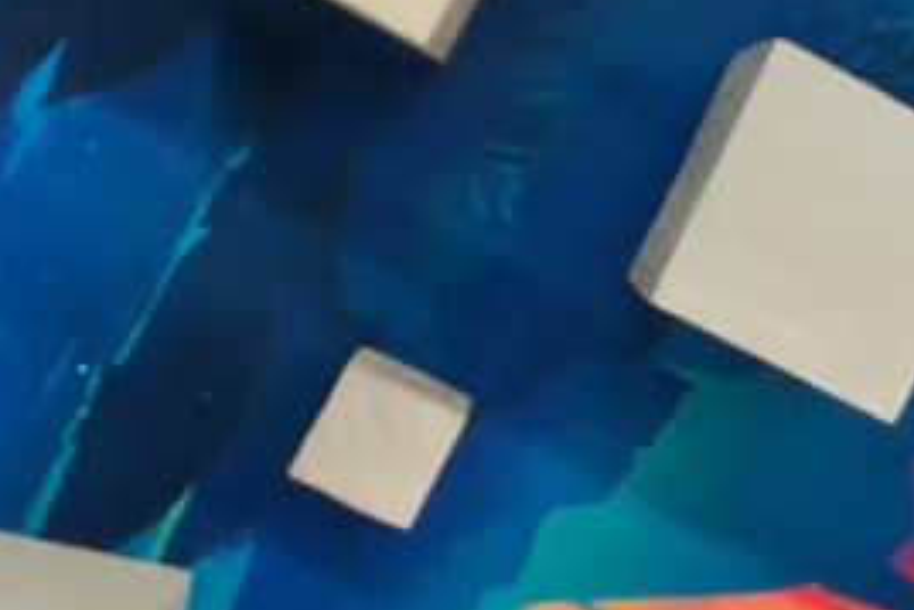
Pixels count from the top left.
> Suppose the block at (833,206) and the tiny cube at (387,431) swapped positions. From the camera's view, which side of the block at (833,206) would the tiny cube at (387,431) sit on, right or left?
right
> If a sheet slid horizontally across the camera's lens and covered the tiny cube at (387,431) before the block at (833,206), which side did it come in from, right or left?
left
